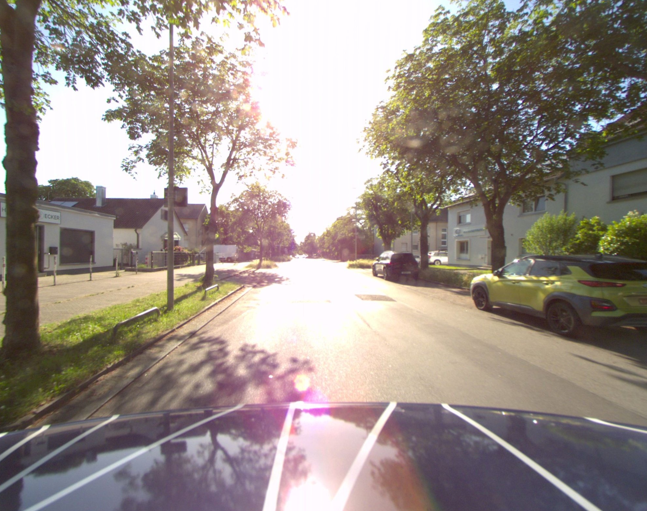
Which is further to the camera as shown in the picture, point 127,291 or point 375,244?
point 375,244

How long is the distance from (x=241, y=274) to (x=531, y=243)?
58.8 feet

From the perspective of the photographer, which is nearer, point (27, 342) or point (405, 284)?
point (27, 342)

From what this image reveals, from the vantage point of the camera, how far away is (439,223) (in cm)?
5341

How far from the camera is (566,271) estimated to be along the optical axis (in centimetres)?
642

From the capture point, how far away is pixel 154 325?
18.3 ft

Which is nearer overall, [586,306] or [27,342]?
[27,342]

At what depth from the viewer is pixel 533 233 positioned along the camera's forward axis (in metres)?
21.6

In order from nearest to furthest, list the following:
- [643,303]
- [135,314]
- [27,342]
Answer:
1. [27,342]
2. [643,303]
3. [135,314]

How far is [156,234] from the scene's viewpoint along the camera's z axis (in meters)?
23.6

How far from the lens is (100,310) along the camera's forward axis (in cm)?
713

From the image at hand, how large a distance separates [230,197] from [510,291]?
25.9 metres

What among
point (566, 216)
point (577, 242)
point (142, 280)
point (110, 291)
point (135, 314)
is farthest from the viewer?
point (566, 216)

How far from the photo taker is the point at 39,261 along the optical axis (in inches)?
487

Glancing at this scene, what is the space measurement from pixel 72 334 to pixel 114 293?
18.8 feet

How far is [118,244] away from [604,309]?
25789 mm

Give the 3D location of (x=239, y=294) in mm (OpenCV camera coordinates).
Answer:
(-3384, 1522, 11325)

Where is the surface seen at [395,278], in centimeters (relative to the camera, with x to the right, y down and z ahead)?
(438, 145, 1951)

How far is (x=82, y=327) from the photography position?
5423mm

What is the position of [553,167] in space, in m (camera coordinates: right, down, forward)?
(9.06, -3.56, 12.95)

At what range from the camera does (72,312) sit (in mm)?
6777

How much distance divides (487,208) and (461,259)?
1910 centimetres

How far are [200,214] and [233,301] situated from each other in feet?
143
